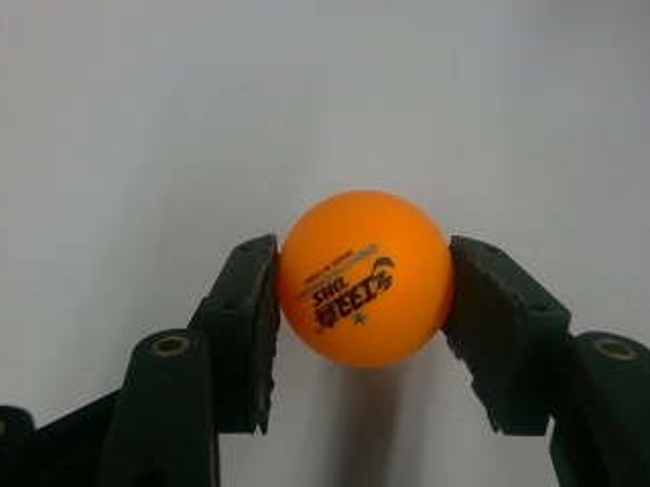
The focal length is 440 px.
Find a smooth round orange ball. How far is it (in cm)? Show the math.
Pixel: (366, 276)
Edges: (366, 191), (366, 368)
Span in the image = 368 - 191 = 177 px
True span ≈ 3.3 cm
Distance = focal length * true span / span in the image = 440 * 3.3 / 177 = 8.2 cm
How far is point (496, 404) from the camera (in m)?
0.073
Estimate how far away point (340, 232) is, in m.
0.080
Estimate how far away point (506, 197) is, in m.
0.154
